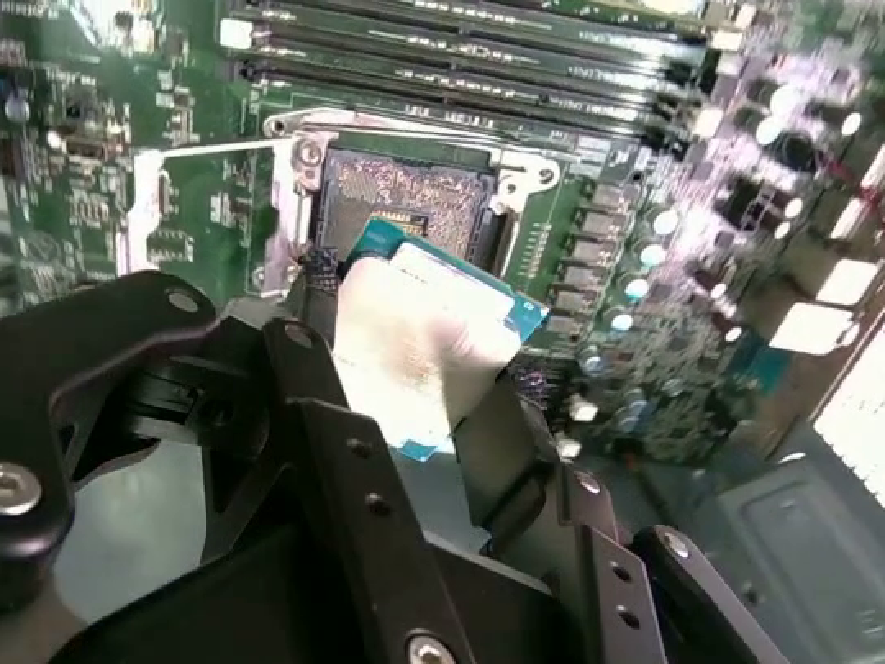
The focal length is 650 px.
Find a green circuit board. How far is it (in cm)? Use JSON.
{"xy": [548, 127], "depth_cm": 21.7}
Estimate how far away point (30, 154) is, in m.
0.227
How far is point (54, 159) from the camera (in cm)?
22.8
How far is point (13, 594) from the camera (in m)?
0.060
